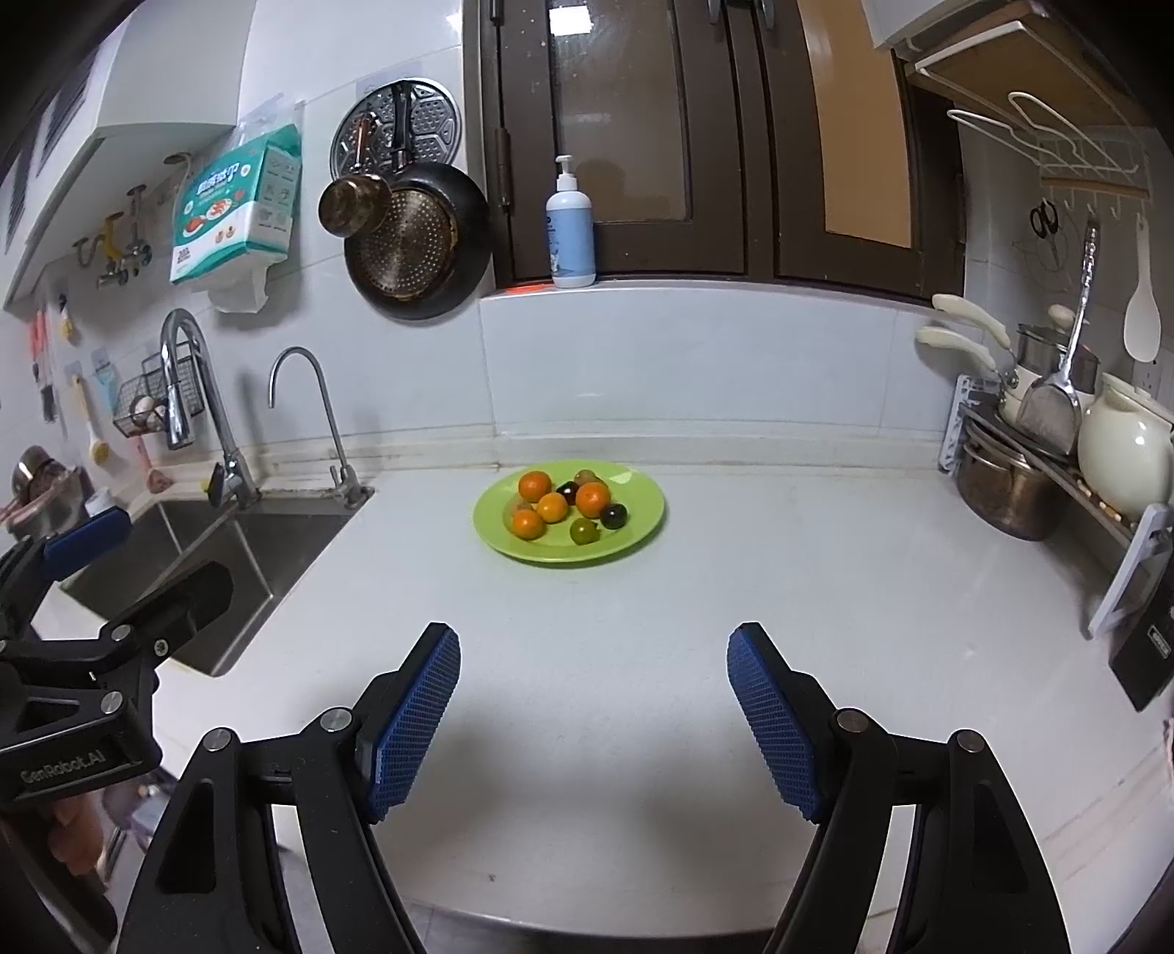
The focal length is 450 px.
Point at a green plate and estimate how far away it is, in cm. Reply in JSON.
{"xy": [633, 488], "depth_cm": 54.9}
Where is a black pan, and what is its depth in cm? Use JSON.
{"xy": [425, 256], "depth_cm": 48.1}
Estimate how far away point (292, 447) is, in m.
0.69
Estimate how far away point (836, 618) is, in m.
0.36
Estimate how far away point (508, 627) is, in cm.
38.2
